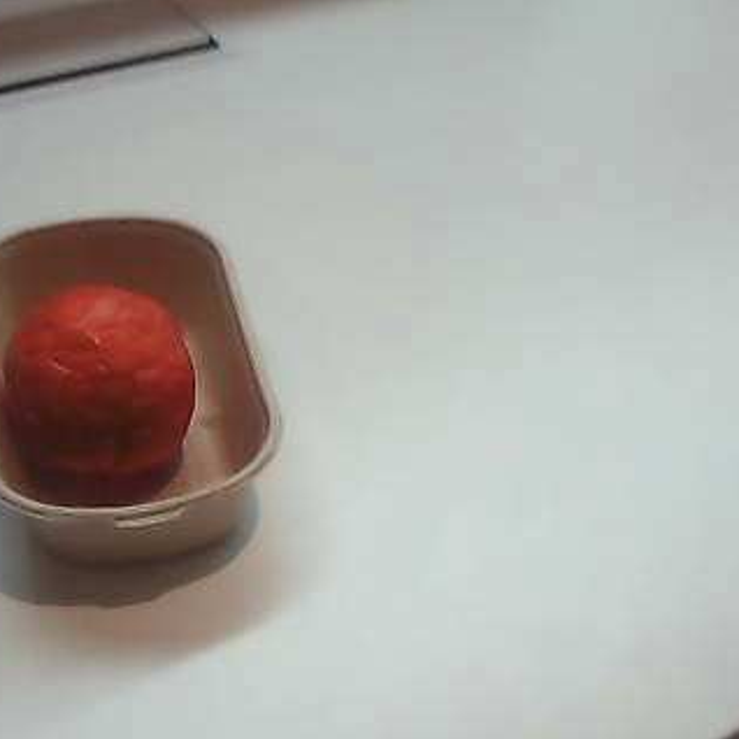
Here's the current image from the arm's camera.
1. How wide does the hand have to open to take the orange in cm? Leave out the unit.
6.9
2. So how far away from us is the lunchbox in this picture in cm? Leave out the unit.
38.1
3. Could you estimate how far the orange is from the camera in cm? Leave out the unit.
38.7
